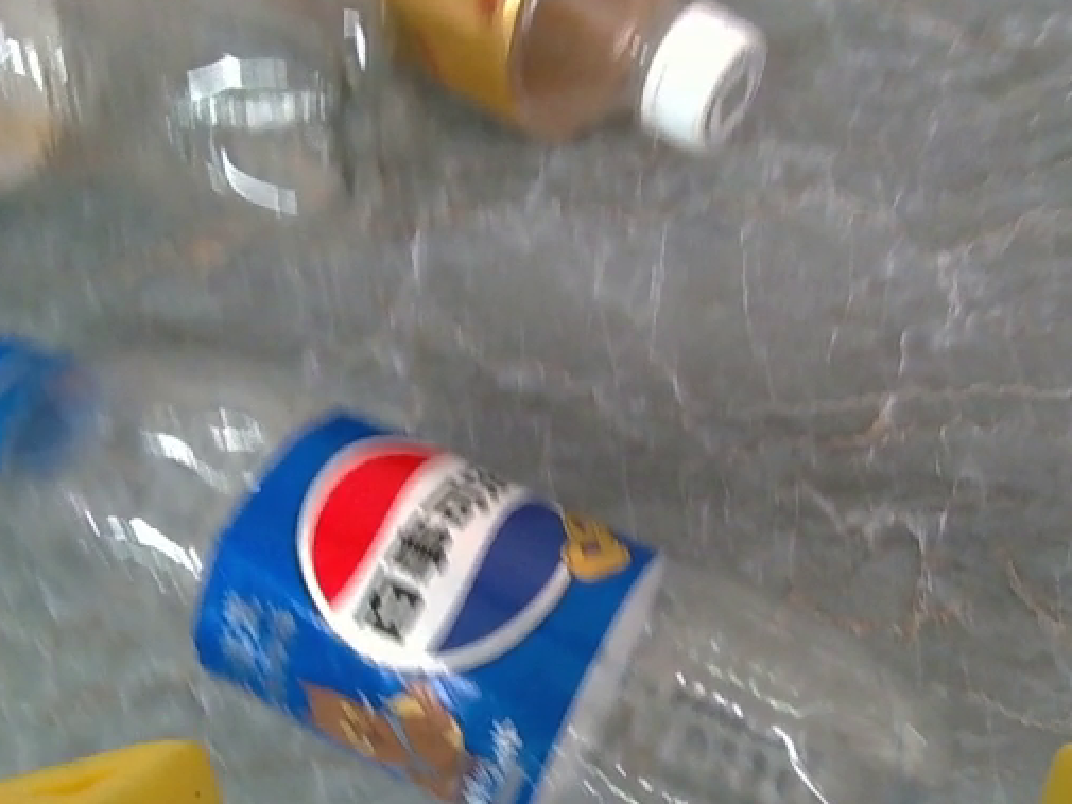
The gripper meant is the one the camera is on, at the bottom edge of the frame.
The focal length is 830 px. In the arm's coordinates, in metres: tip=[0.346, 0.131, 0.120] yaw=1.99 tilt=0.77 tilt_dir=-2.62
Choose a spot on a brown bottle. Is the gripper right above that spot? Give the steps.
Brown bottle: at (559, 51)
Where the gripper would land: (659, 767)
Gap right in the image ≈ -0.022 m
Gap up in the image ≈ 0.162 m
Image right, in the arm's axes = (cos(yaw), sin(yaw)) = (cos(1.99), sin(1.99)) = (-0.407, 0.913)
Image up, in the arm's axes = (-sin(yaw), cos(yaw)) = (-0.913, -0.407)
Move = gap right × image right + gap up × image up = -0.022 × (-0.407, 0.913) + 0.162 × (-0.913, -0.407) = (-0.139, -0.086) m
Goal = tip + move = (0.346, 0.131) + (-0.139, -0.086) = (0.207, 0.045) m
Distance to move = √((-0.139)² + (-0.086)²) = 0.163 m
Lined up (within 0.02 m)? 0.163 ≥ 0.02, so no
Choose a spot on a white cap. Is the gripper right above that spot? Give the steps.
White cap: at (705, 73)
Where the gripper would land: (659, 767)
Gap right in the image ≈ 0.013 m
Gap up in the image ≈ 0.151 m
Image right, in the arm's axes = (cos(yaw), sin(yaw)) = (cos(1.99), sin(1.99)) = (-0.407, 0.913)
Image up, in the arm's axes = (-sin(yaw), cos(yaw)) = (-0.913, -0.407)
Move = gap right × image right + gap up × image up = 0.013 × (-0.407, 0.913) + 0.151 × (-0.913, -0.407) = (-0.143, -0.050) m
Goal = tip + move = (0.346, 0.131) + (-0.143, -0.050) = (0.203, 0.081) m
Distance to move = √((-0.143)² + (-0.050)²) = 0.151 m
Lined up (within 0.02 m)? 0.151 ≥ 0.02, so no
